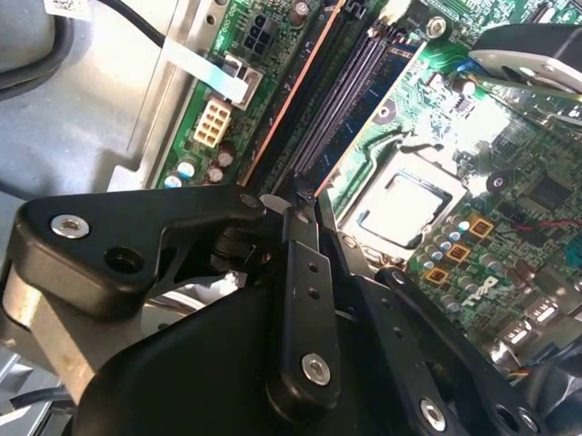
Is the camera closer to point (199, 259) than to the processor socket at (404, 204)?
Yep.
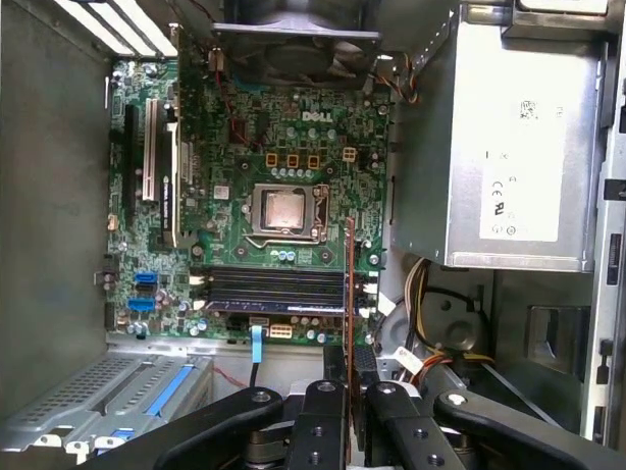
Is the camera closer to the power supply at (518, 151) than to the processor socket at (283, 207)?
Yep.
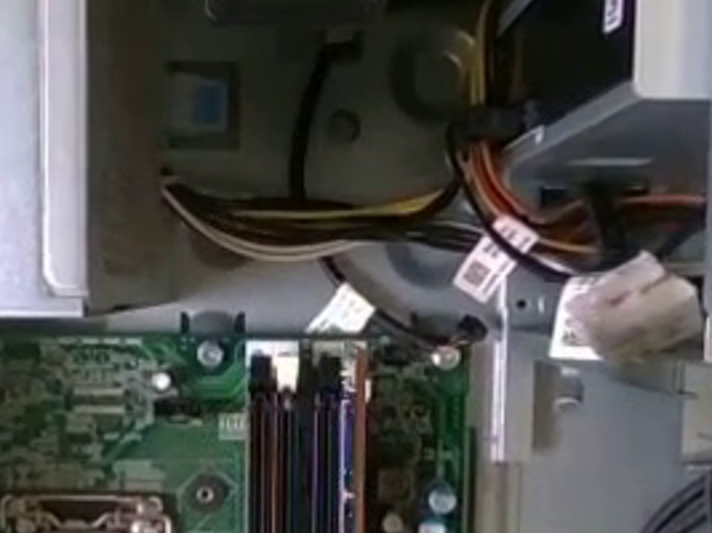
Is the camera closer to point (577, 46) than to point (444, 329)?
Yep.
